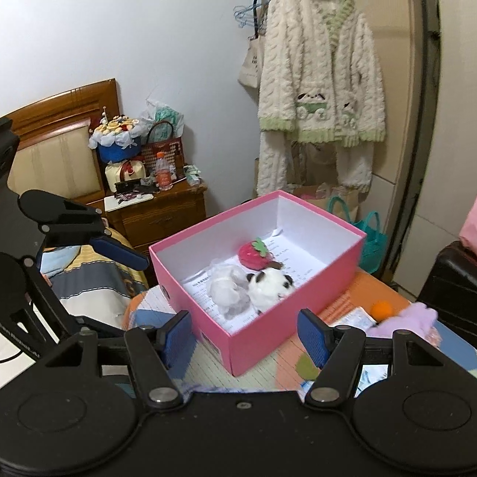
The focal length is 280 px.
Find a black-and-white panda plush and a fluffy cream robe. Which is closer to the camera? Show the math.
Black-and-white panda plush: pixel (270, 287), depth ≈ 38.4 cm
Fluffy cream robe: pixel (321, 84), depth ≈ 80.7 cm
Compare the depths: 38.4 < 80.7
Closer: black-and-white panda plush
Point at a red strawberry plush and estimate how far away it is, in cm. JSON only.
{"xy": [254, 253], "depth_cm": 49.5}
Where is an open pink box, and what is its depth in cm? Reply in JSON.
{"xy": [286, 319], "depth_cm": 34.9}
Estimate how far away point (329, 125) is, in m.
0.896
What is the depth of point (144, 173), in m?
1.174
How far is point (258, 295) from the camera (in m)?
0.392
